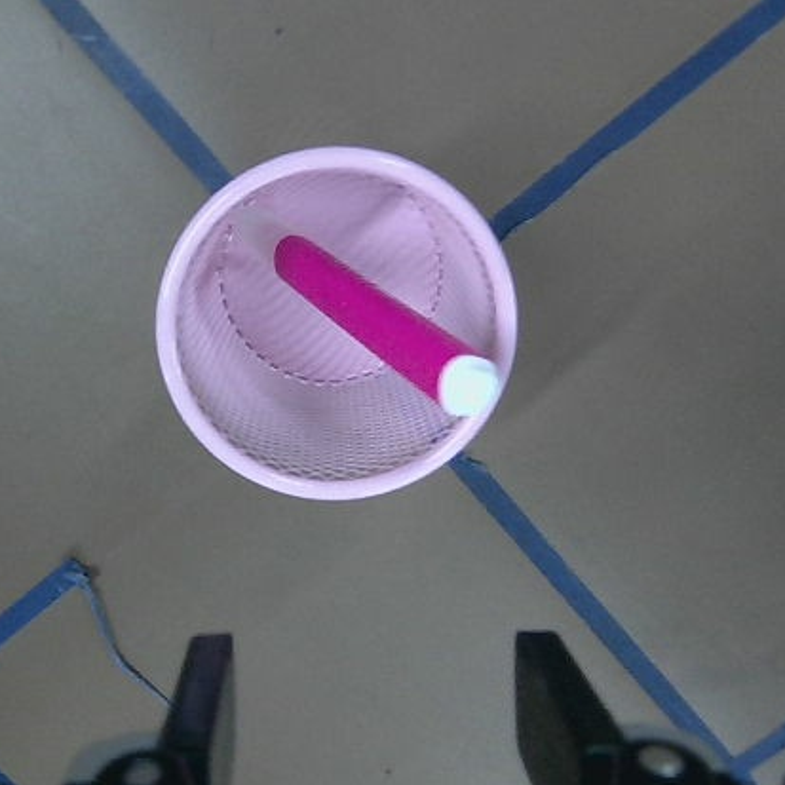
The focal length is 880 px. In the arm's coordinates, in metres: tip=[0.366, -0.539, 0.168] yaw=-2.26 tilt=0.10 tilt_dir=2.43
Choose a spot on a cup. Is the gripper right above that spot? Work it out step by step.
Cup: pixel (268, 449)
Going straight down, the gripper lands at: (341, 420)
Error right in the image ≈ -0.023 m
Error up in the image ≈ 0.015 m (measured in the arm's xy plane; from this camera angle, the point appears below the landing spot)
Image right, in the arm's axes = (cos(yaw), sin(yaw)) = (cos(-2.26), sin(-2.26)) = (-0.636, -0.772)
Image up, in the arm's axes = (-sin(yaw), cos(yaw)) = (0.772, -0.636)
Move = error right × image right + error up × image up = -0.023 × (-0.636, -0.772) + 0.015 × (0.772, -0.636) = (0.026, 0.008) m
New position = tip + move = (0.366, -0.539) + (0.026, 0.008) = (0.392, -0.531) m
Distance to move = √(0.026² + 0.008²) = 0.027 m
Lined up (within 0.02 m)? 0.027 ≥ 0.02, so no
